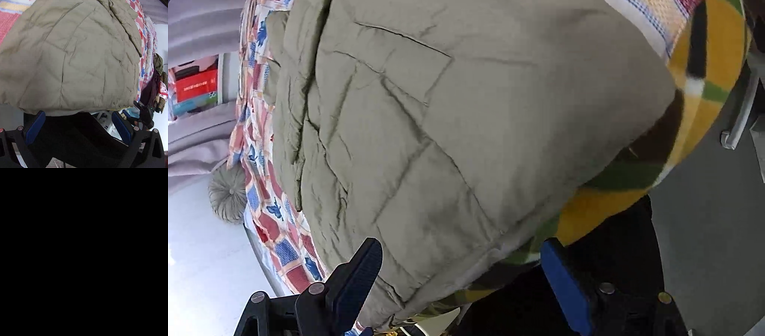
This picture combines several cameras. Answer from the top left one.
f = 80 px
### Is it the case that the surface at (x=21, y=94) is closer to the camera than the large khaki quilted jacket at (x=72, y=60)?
Yes.

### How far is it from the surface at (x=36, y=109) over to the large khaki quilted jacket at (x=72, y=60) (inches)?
3.8 in.

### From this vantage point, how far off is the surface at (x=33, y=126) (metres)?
0.064 m.

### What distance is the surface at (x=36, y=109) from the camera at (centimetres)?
9.6 cm.

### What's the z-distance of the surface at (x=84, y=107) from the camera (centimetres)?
15.3 cm.

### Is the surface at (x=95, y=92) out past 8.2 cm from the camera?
Yes.

